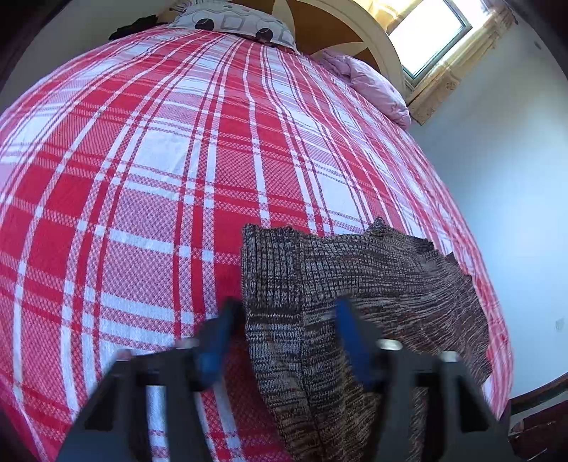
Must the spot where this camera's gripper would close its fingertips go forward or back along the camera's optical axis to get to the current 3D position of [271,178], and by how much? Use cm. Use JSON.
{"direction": "forward", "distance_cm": 4.8}

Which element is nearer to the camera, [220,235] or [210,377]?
[210,377]

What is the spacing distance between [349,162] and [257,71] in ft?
1.05

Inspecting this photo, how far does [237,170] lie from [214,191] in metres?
0.03

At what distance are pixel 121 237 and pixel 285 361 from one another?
0.11m

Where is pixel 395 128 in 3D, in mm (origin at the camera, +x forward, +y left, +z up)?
(827, -511, 538)

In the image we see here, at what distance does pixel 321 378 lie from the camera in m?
0.10

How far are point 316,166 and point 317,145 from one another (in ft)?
0.17

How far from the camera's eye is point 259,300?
0.336ft

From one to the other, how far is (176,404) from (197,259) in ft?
0.28

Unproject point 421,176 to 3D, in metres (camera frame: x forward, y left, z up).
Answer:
(0.554, -0.413, 0.207)

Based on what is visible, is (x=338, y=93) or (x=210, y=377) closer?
(x=210, y=377)

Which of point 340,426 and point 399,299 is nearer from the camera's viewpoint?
point 340,426

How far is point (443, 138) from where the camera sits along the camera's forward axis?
1.57 m

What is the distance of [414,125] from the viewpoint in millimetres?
1474

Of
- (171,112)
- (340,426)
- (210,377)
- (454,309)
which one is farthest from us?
(454,309)

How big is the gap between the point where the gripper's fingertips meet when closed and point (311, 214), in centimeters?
8.0

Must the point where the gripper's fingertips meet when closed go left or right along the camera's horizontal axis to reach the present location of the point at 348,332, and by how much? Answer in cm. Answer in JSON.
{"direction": "right", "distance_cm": 2.9}

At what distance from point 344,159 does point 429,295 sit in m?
0.20

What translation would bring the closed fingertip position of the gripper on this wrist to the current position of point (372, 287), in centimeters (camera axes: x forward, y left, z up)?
(1.8, -6.3, 0.3)

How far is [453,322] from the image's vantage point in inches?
7.91

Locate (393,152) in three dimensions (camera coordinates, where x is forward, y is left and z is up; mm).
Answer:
(500, -288, 246)

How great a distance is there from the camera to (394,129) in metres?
0.78

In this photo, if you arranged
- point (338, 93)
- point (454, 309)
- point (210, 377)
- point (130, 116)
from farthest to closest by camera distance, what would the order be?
1. point (338, 93)
2. point (454, 309)
3. point (130, 116)
4. point (210, 377)

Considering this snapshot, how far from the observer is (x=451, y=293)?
219 mm

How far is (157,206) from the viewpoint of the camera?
4.65 inches

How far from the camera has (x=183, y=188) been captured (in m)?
0.14
